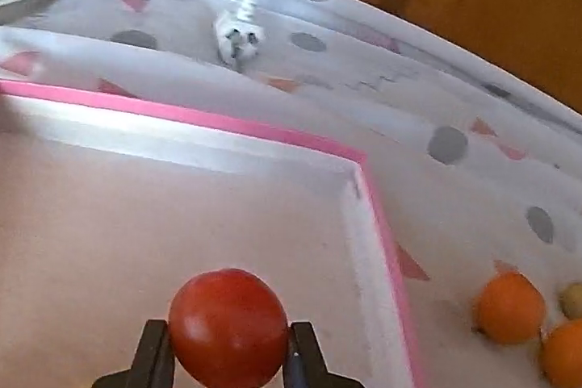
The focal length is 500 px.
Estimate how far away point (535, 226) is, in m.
0.313
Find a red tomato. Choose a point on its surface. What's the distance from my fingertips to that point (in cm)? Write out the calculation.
Where the fingertips would meet: pixel (225, 332), depth ≈ 13.1 cm
Red tomato: pixel (228, 327), depth ≈ 10.8 cm
Ahead = object depth - fingertip depth = 10.8 - 13.1 = -2.3 cm
Right of the fingertips ≈ 0.1 cm
Down from the fingertips ≈ -0.7 cm
Distance = √(ahead² + right² + down²) = √((-2.3)² + 0.1² + (-0.7)²) = 2.4 cm
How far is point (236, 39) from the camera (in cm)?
32.0
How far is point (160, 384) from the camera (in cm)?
10.0
